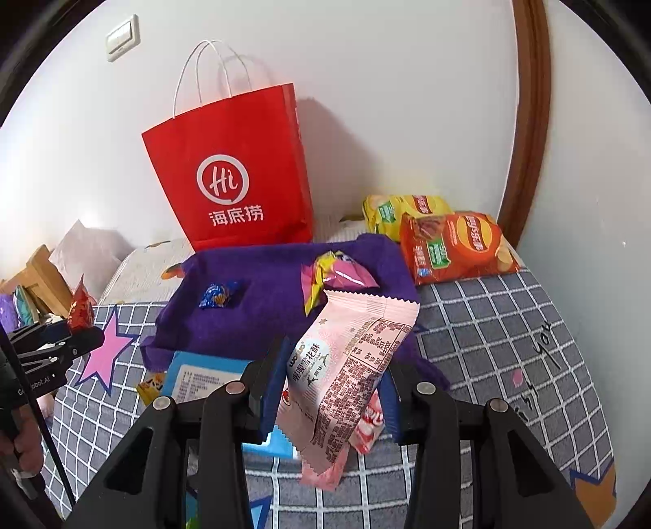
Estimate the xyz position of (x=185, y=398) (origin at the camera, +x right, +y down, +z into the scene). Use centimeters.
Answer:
(-14.1, 11.8, 19.3)

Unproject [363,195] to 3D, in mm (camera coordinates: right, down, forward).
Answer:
(67, -163, 483)

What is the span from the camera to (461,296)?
0.318 meters

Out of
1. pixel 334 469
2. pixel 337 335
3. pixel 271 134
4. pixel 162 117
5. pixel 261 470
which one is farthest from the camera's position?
pixel 162 117

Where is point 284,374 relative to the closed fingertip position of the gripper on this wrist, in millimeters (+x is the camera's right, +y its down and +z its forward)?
(-20, 4, -32)

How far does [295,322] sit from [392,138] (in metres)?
0.362

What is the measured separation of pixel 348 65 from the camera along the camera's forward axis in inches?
11.89

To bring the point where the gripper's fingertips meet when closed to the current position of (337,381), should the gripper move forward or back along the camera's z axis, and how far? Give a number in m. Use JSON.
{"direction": "back", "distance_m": 0.040}

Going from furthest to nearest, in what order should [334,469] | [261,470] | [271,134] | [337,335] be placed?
1. [271,134]
2. [261,470]
3. [334,469]
4. [337,335]

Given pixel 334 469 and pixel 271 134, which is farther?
pixel 271 134

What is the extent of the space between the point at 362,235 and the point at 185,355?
30.0cm

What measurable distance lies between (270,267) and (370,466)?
310mm

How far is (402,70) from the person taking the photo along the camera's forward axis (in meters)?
0.305

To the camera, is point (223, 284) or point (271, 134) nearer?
point (271, 134)

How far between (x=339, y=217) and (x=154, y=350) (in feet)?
1.328

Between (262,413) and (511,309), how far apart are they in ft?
1.180

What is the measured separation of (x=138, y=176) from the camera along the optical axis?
39.6 cm

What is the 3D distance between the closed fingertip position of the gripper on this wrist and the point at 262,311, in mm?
226

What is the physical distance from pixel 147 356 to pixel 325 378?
1.022ft

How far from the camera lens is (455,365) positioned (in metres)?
0.249

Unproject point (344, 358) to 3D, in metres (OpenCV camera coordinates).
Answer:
(0.005, 0.031, 0.093)

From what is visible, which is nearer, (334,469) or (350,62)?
(334,469)

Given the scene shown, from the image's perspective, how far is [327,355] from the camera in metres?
0.096

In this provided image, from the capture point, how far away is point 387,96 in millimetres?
343

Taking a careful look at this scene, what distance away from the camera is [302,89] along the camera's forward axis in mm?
331

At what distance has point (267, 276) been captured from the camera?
0.381 meters

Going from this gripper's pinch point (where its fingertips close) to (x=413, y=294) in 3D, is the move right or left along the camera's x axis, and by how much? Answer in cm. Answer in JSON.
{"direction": "right", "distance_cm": 9.7}
